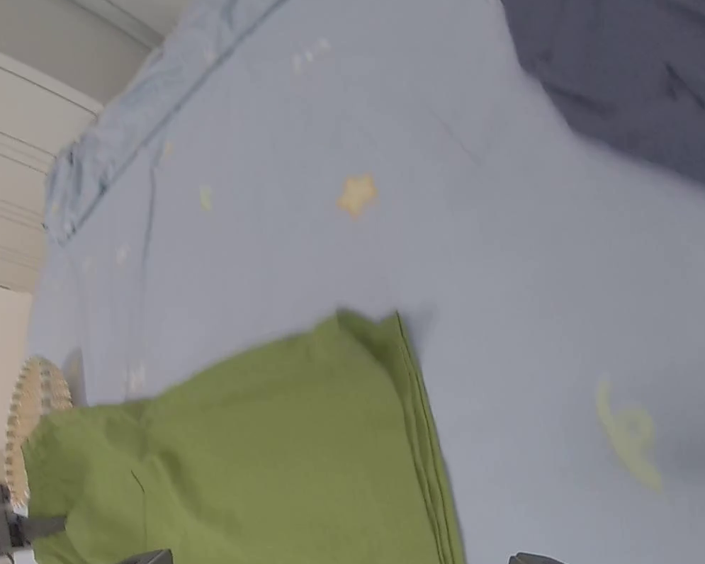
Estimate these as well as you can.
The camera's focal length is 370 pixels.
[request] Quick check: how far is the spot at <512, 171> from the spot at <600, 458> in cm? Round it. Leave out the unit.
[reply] 17
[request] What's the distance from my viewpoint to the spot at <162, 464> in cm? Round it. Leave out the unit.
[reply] 27
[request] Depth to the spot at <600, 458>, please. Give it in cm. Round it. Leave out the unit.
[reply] 14
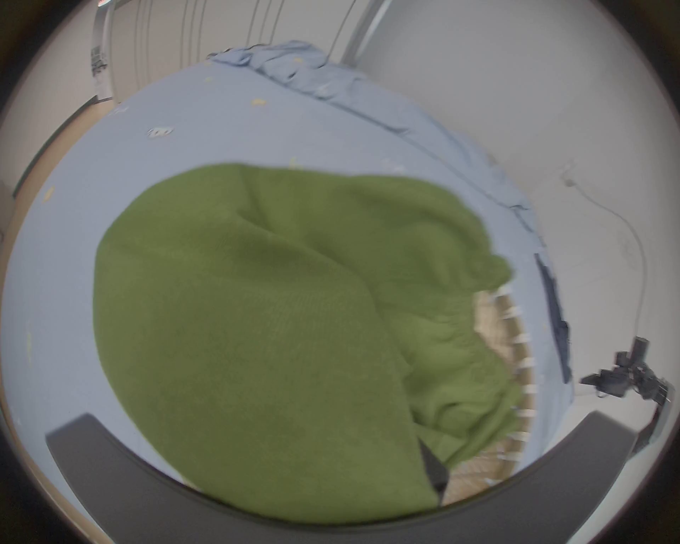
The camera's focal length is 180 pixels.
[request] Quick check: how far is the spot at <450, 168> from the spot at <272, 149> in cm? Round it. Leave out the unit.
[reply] 52
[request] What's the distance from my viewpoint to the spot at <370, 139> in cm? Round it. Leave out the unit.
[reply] 33
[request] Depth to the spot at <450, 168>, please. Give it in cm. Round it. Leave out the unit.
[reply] 46
